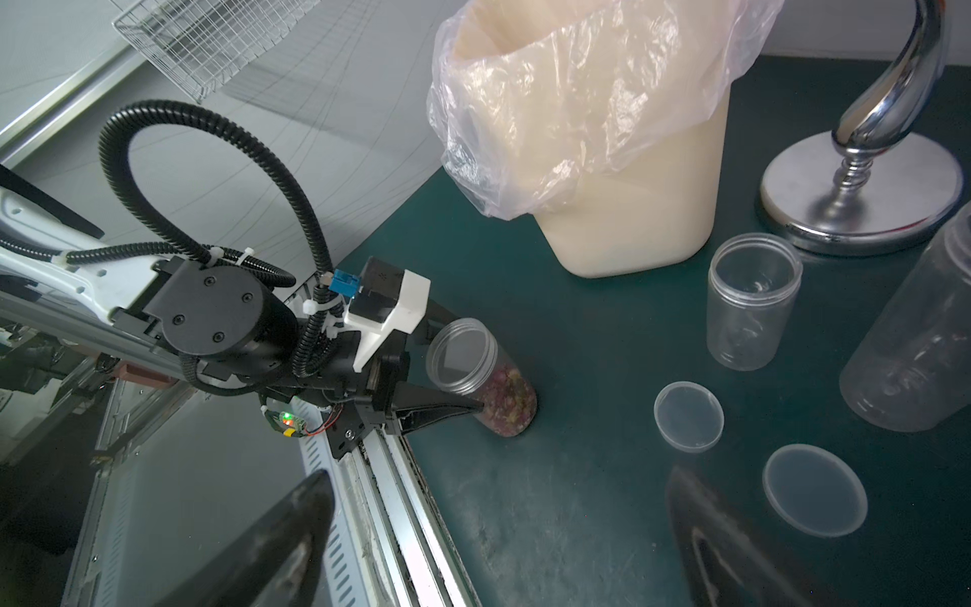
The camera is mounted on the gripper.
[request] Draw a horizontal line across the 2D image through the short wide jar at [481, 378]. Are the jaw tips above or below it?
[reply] Below
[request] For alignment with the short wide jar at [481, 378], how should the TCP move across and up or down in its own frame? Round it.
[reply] 1 cm to the left and 9 cm down
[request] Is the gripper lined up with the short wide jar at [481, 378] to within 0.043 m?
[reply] No
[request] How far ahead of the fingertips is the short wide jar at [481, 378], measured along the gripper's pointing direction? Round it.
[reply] 16 cm
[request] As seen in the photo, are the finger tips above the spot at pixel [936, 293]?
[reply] No
